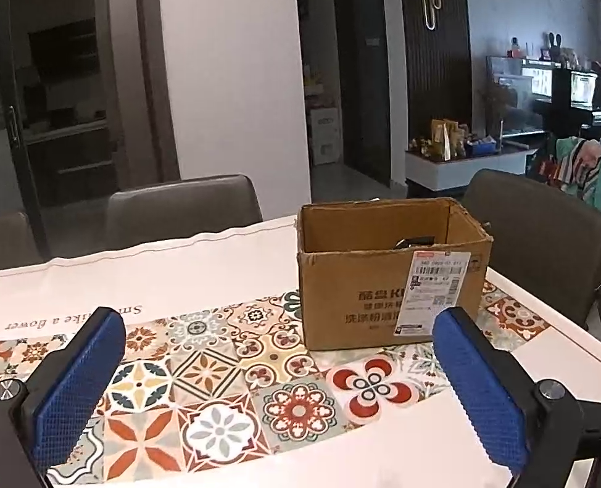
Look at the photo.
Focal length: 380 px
Of point <463, 61> and the patterned tile runner near <221, 376>, which one is farther from the camera?
point <463, 61>
Camera distance of the open brown cardboard box near <391, 277> in cm?
42 cm
I'd like to know the distance between point <417, 129> and the open brown cardboard box near <391, 277>. Report lengths in cm.
256 cm
